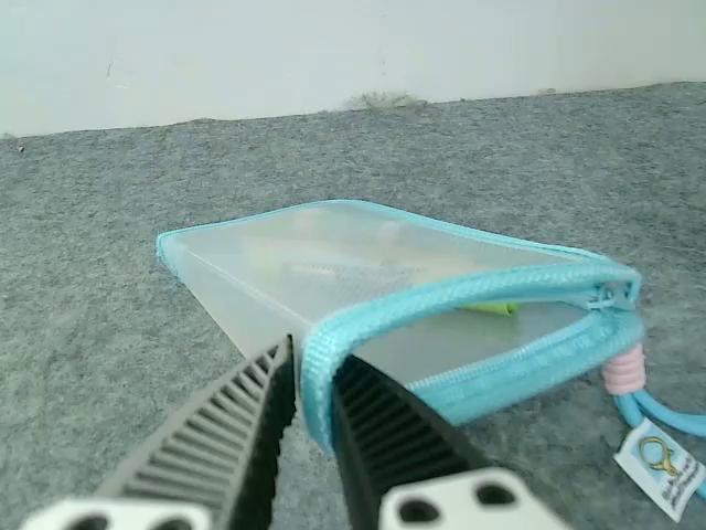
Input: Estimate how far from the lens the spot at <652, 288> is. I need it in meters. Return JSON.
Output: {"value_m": 0.268}
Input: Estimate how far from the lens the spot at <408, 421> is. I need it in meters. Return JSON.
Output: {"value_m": 0.095}
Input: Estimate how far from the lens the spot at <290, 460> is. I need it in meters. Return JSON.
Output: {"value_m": 0.211}
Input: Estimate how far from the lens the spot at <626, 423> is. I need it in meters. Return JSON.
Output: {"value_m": 0.212}
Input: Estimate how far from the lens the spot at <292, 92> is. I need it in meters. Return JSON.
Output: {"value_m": 0.429}
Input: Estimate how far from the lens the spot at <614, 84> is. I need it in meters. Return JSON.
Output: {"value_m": 0.438}
